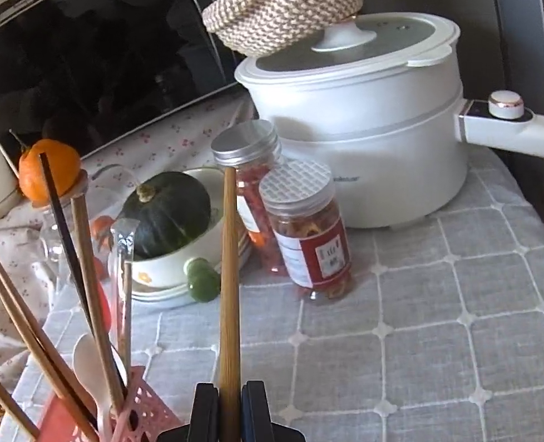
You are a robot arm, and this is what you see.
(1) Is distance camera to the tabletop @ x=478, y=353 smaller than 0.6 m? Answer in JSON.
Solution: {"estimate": true}
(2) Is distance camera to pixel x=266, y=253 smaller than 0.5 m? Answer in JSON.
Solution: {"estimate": true}
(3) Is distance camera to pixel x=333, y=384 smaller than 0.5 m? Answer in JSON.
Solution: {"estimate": true}
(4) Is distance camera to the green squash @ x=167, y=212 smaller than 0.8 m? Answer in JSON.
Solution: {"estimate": true}
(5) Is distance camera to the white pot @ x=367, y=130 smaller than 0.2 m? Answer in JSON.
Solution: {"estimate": false}
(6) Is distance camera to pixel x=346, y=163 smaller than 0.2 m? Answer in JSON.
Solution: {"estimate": false}
